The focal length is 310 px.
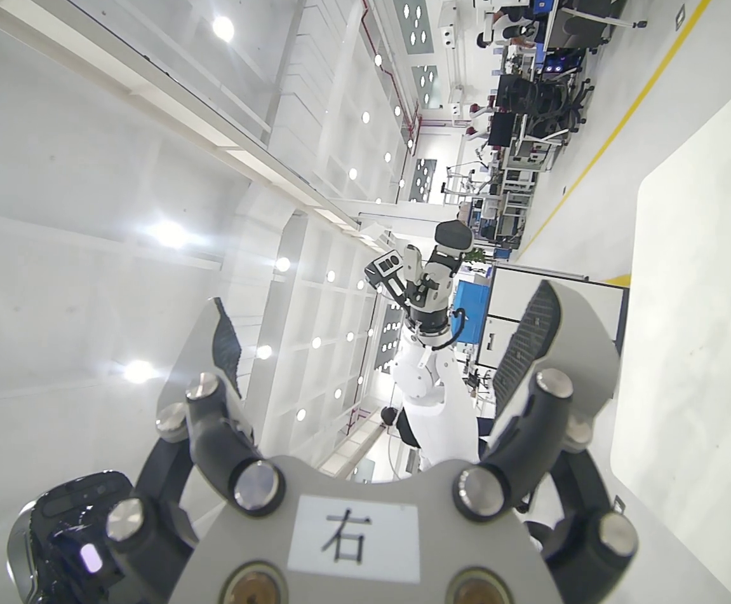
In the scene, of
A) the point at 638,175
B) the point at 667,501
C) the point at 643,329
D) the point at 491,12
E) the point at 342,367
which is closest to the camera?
the point at 667,501

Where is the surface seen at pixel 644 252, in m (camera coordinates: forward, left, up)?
(0.568, -0.544, 0.095)

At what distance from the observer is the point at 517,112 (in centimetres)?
368.3

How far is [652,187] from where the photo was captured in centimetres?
56.1

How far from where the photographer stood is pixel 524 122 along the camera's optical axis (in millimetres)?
3819

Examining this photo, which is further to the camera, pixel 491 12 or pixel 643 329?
pixel 491 12

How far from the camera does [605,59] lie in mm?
2873

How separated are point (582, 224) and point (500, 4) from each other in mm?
2798

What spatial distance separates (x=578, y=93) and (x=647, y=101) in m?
1.791

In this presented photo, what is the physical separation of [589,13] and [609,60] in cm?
75.8

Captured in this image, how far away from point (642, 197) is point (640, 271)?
163 millimetres

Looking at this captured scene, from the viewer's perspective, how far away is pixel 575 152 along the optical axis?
360.6 centimetres

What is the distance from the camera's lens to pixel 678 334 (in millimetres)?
446

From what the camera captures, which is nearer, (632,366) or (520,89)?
(632,366)

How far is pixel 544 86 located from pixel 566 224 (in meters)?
1.739

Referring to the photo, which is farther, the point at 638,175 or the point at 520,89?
the point at 520,89

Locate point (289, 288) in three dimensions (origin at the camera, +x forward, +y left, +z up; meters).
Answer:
(4.614, 1.133, 0.239)

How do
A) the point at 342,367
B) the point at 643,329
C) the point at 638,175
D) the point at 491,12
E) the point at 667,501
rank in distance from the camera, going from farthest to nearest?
the point at 342,367 > the point at 491,12 > the point at 638,175 > the point at 643,329 > the point at 667,501

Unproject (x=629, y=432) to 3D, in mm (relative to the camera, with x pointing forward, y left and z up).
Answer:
(545, -479, -236)

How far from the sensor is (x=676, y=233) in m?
0.483

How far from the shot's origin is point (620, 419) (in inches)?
22.92

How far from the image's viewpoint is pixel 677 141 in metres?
1.579

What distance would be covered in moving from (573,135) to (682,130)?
2.698 m
